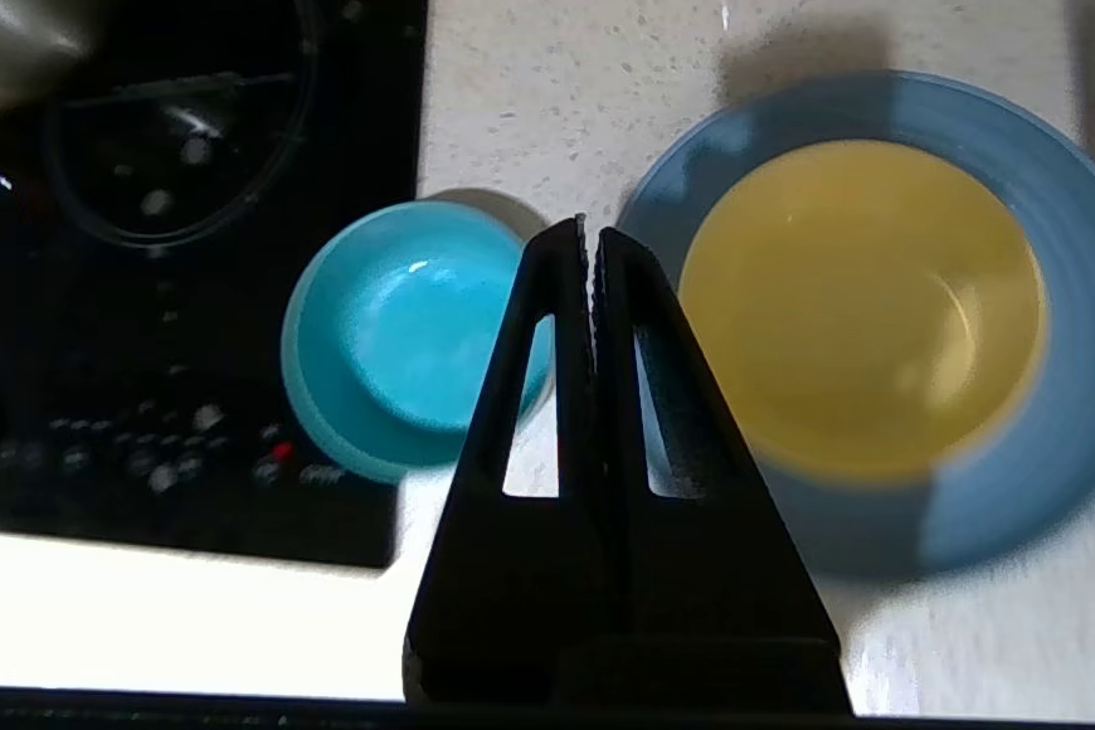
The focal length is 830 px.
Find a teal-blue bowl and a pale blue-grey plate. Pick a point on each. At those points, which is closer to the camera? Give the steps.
Teal-blue bowl: at (400, 329), depth ≈ 38.2 cm
Pale blue-grey plate: at (1091, 241), depth ≈ 30.3 cm
Comparison: 30.3 < 38.2
Answer: pale blue-grey plate
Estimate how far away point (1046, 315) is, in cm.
29.3
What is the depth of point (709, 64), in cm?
37.7
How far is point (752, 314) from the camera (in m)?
0.332
